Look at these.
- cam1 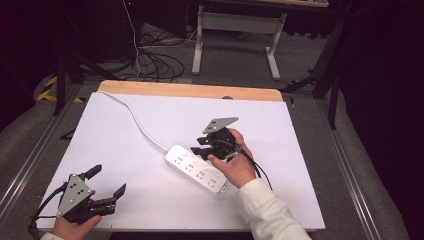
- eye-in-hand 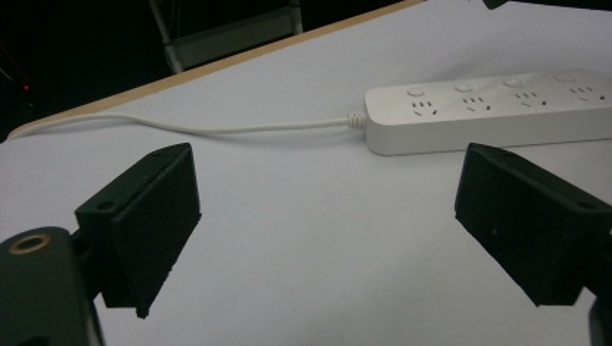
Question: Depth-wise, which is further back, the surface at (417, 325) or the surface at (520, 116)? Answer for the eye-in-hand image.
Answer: The surface at (520, 116)

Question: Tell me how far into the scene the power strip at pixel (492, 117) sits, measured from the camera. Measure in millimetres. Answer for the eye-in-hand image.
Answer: 245 mm

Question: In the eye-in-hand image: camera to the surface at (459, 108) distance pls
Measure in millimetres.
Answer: 259 mm

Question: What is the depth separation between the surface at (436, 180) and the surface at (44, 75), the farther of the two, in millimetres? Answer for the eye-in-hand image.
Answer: 1238 mm

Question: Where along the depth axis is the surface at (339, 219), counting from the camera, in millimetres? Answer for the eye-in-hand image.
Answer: 224 mm

